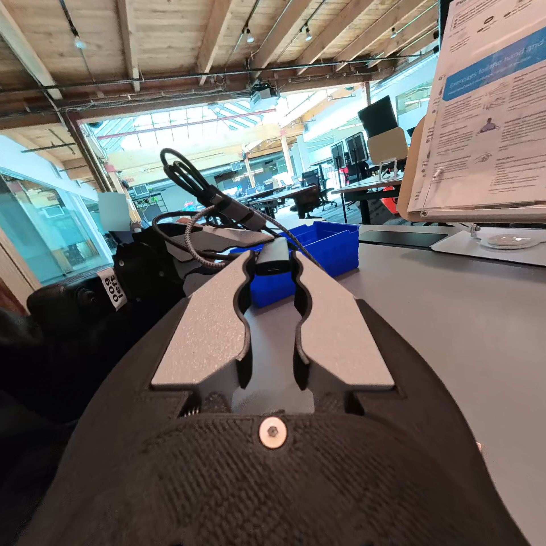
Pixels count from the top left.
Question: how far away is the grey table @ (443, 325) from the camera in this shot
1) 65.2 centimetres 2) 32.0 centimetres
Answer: 2)

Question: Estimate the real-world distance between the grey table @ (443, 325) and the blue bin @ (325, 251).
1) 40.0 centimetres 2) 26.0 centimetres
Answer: 2)

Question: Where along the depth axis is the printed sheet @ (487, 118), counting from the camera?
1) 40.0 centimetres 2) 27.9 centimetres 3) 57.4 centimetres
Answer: 1)

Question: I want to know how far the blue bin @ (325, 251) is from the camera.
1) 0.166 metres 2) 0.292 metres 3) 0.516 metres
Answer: 3)

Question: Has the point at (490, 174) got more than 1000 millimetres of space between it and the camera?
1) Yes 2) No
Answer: 2)

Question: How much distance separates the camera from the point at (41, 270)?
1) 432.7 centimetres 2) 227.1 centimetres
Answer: 1)

